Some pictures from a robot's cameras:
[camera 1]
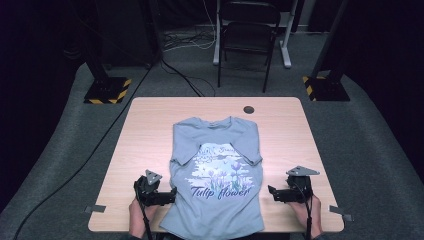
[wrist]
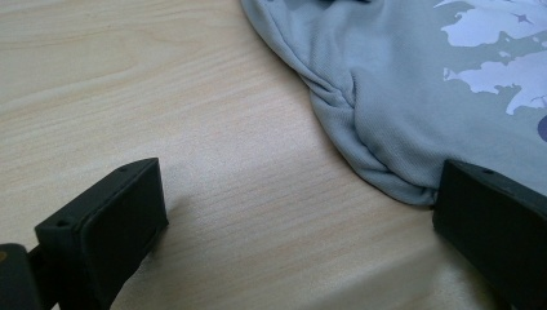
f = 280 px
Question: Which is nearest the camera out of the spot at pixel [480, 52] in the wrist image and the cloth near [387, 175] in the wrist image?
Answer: The cloth near [387, 175] in the wrist image

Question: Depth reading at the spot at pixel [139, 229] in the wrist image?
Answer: 73 millimeters

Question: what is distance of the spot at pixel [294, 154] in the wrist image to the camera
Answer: 107 millimeters

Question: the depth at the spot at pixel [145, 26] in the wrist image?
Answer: 138 millimeters

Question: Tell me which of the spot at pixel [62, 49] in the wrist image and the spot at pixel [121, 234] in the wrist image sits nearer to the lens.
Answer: The spot at pixel [121, 234] in the wrist image

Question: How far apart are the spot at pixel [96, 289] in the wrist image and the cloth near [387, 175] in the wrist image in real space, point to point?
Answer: 90 millimeters

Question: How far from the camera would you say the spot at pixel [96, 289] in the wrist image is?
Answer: 58 millimeters

